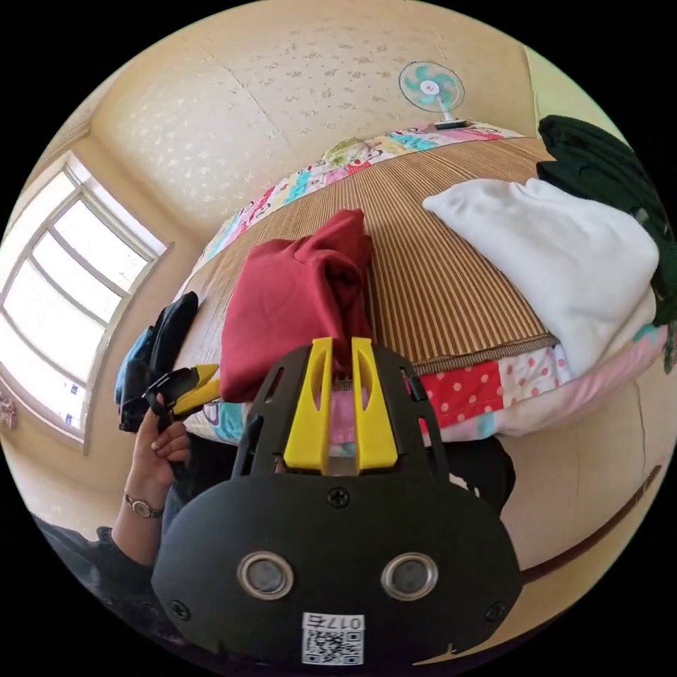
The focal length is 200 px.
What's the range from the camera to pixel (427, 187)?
33.2 centimetres.
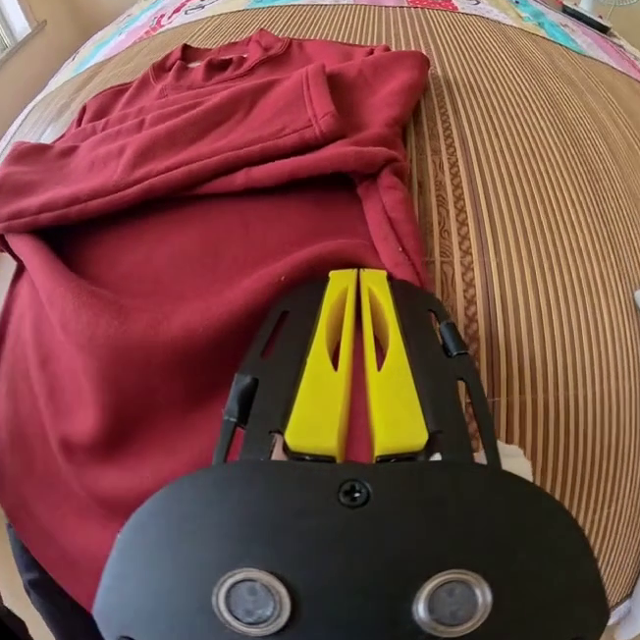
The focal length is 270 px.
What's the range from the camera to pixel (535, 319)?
12.3 centimetres.
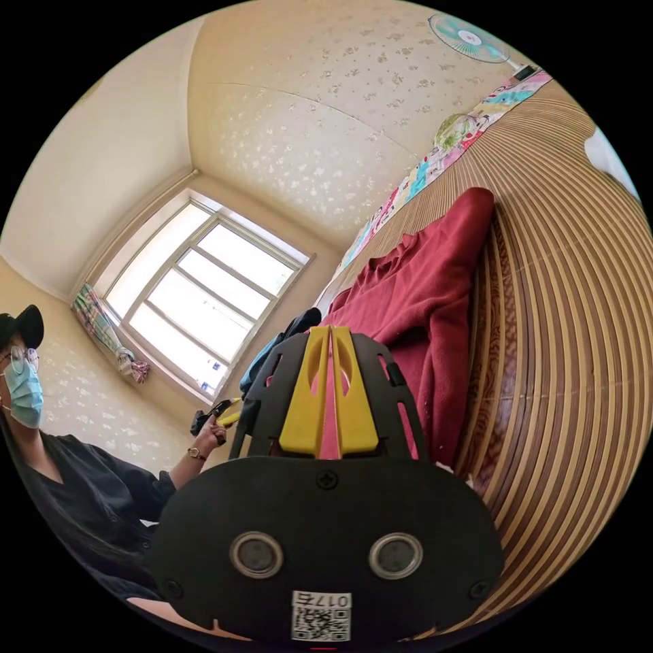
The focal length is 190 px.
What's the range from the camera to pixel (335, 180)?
127.8 centimetres.
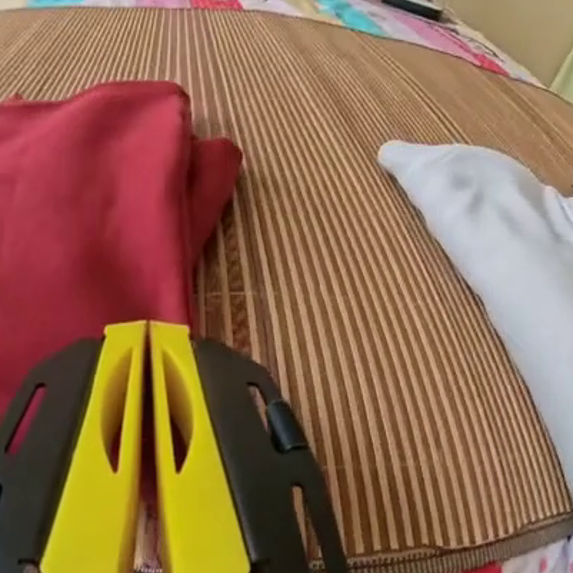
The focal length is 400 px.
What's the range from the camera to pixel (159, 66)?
40.1 centimetres.
